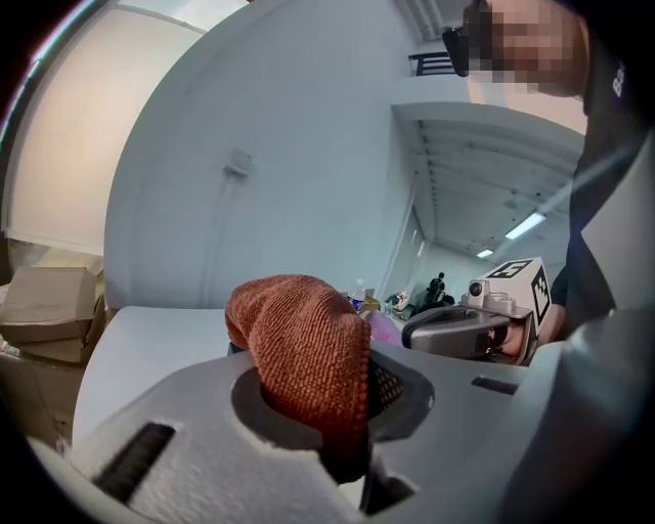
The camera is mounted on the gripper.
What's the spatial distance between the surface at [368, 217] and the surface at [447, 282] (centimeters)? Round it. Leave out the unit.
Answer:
439
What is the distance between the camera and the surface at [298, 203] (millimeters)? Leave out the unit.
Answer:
664
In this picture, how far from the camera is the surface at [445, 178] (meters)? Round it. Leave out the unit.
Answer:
1.86
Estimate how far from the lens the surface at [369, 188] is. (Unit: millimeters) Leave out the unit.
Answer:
1065
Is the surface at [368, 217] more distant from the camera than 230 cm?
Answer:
no
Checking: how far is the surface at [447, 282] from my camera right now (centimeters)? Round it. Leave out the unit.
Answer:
395
